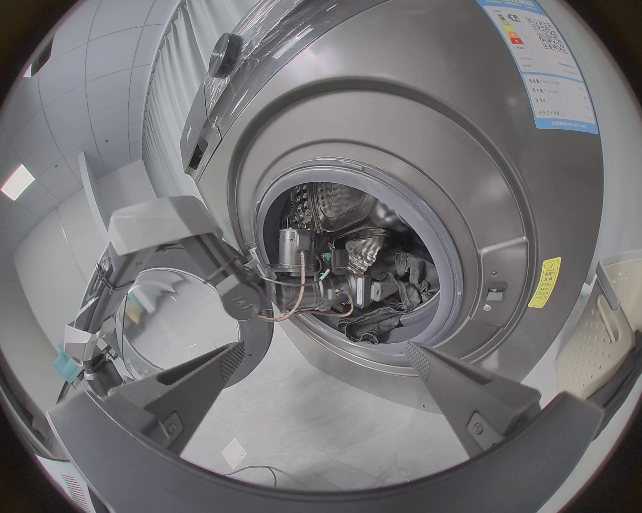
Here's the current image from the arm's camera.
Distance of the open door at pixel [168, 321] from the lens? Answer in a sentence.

The estimated depth of the open door at pixel [168, 321] from the camera is 11.4 inches.

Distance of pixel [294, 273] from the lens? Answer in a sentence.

The estimated depth of pixel [294, 273] from the camera is 9.4 inches.

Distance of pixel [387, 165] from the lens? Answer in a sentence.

The estimated depth of pixel [387, 165] from the camera is 5.0 inches.

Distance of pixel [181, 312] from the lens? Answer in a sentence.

The estimated depth of pixel [181, 312] from the camera is 11.6 inches.

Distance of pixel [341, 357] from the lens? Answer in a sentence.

The estimated depth of pixel [341, 357] from the camera is 14.7 inches.

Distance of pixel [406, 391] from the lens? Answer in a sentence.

The estimated depth of pixel [406, 391] from the camera is 12.2 inches.

